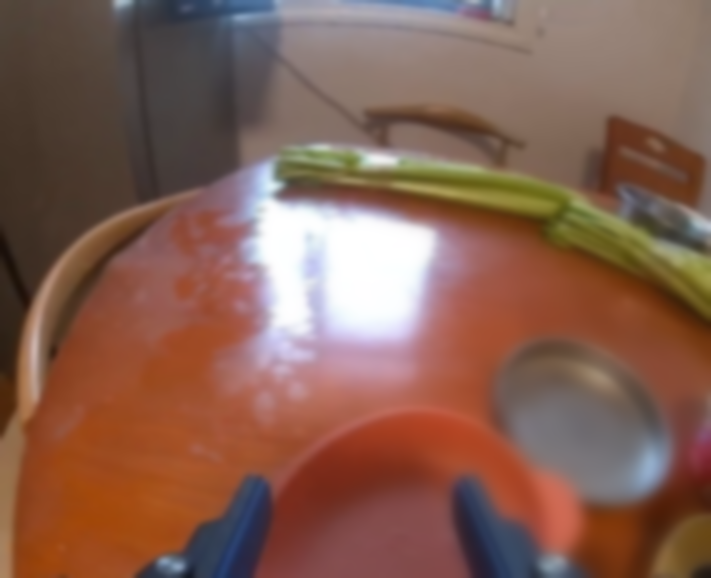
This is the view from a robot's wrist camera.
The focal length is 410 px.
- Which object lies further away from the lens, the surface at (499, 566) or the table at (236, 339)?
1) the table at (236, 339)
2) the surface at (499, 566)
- 1)
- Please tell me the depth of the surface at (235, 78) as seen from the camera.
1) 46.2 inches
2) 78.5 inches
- 1)
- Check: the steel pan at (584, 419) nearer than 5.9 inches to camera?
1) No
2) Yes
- 1)
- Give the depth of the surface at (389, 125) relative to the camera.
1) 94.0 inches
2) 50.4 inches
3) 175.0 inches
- 2)
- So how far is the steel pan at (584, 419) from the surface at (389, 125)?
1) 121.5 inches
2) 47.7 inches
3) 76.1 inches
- 2)
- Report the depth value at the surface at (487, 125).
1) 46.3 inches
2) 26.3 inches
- 1)
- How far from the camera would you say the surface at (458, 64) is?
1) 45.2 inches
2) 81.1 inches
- 1)
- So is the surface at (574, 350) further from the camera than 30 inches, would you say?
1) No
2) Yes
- 1)
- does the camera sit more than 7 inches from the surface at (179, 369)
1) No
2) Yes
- 2)
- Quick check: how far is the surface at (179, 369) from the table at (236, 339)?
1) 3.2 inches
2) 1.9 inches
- 2)
